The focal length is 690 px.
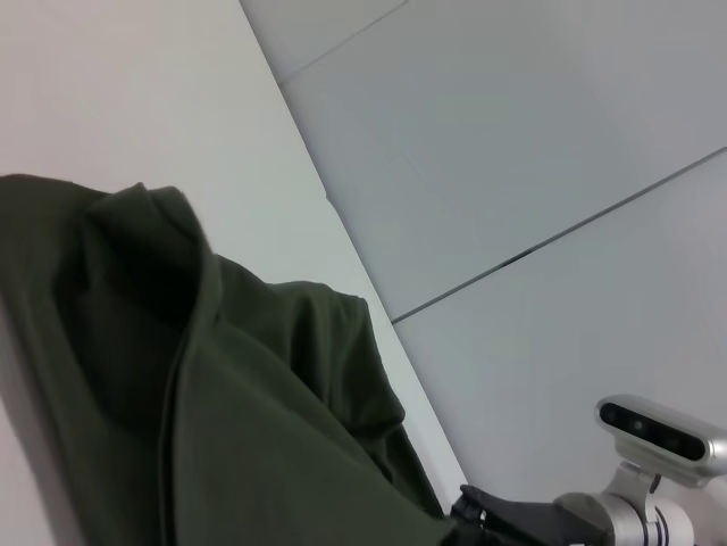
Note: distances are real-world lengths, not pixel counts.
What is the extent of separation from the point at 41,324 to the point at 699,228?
738 mm

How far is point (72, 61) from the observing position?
431 mm

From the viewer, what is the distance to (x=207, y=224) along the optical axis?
0.49 m

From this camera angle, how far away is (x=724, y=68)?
31.64 inches

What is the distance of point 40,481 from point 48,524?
0.050 ft

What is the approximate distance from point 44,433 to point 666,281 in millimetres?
723

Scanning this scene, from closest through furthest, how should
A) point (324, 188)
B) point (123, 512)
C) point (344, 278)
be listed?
1. point (123, 512)
2. point (344, 278)
3. point (324, 188)

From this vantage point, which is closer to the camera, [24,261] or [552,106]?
[24,261]

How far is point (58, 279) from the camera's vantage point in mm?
298

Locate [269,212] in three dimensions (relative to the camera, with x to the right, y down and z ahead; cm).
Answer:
(-8.0, -6.1, 64.2)

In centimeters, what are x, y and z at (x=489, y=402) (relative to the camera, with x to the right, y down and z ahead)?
(16.3, 15.2, 84.6)

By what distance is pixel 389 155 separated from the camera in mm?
913

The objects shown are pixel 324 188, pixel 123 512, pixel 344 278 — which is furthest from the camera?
pixel 324 188

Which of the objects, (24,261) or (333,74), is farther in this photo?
(333,74)

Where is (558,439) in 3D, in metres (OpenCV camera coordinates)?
(0.239, 0.191, 0.820)

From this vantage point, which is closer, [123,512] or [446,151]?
[123,512]

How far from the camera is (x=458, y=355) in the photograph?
33.92 inches

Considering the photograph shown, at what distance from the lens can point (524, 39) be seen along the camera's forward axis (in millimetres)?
875

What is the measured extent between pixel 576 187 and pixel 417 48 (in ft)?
0.91

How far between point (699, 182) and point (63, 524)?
772 mm

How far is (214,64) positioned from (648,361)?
581 mm

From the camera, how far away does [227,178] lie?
0.58 m

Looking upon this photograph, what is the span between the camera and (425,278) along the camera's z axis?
882 millimetres
